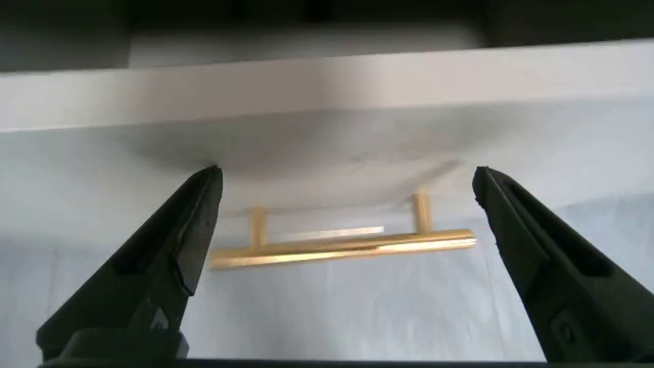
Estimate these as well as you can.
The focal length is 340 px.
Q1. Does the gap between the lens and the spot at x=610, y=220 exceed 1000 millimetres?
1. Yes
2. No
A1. 2. No

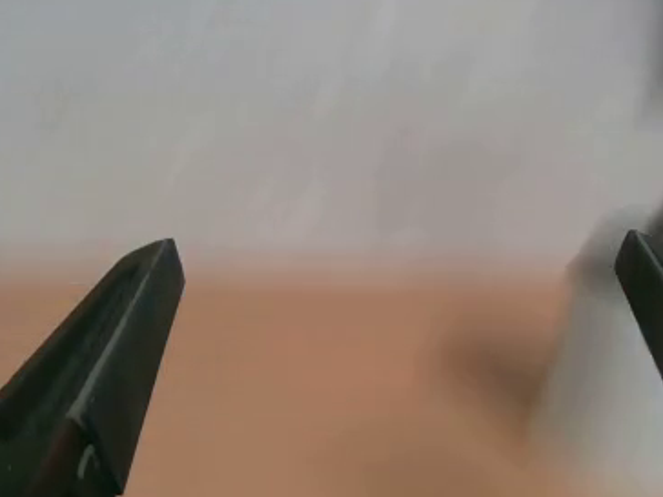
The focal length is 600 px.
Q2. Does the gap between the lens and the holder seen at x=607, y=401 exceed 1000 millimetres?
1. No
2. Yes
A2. 1. No

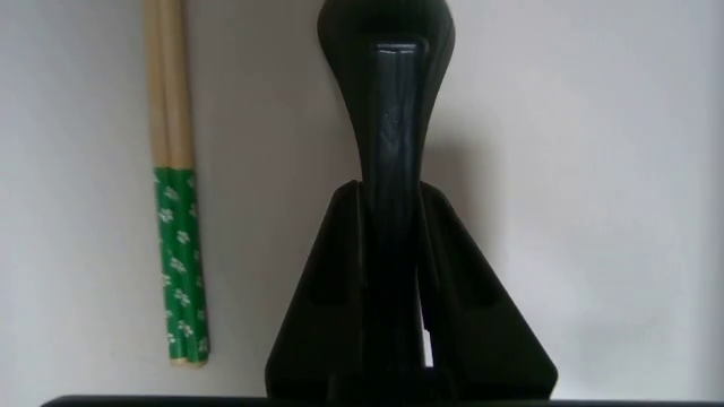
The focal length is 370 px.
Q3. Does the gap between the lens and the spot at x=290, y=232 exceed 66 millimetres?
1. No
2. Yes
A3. 2. Yes

